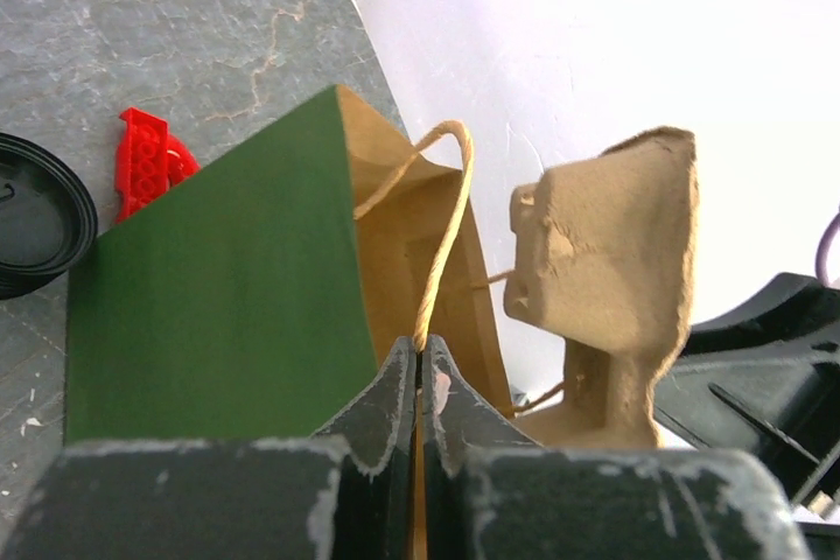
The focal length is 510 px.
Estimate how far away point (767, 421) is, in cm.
20.6
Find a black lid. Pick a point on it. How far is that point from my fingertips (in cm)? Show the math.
Where the fingertips would meet: pixel (419, 344), depth ~ 14.9 cm
Black lid: pixel (11, 218), depth ~ 30.3 cm
Forward = object depth - fingertip depth = 30.3 - 14.9 = 15.4 cm
Right of the fingertips ~ -25.0 cm
Down from the fingertips ~ -5.7 cm
Distance = sqrt(forward**2 + right**2 + down**2) = sqrt(15.4**2 + (-25.0)**2 + (-5.7)**2) = 29.9 cm
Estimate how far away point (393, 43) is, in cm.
78.3
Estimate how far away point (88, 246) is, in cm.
33.2
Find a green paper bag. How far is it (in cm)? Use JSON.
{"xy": [244, 298], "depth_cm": 22.9}
